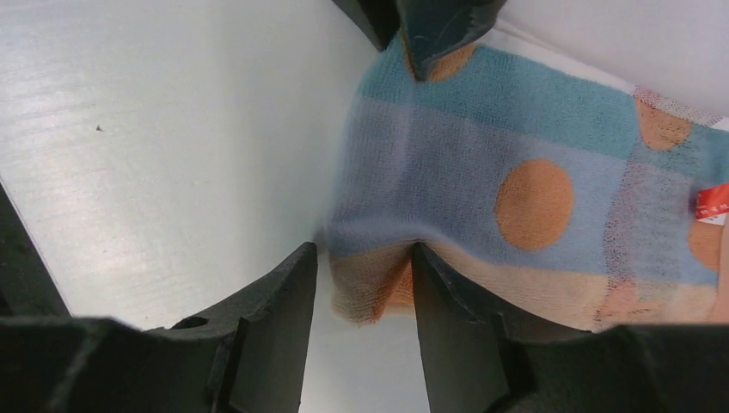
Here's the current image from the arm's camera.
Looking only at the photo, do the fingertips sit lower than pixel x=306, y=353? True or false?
false
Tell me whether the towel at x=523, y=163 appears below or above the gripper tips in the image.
above
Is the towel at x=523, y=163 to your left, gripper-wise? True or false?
false
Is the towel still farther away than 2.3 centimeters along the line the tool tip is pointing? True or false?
true
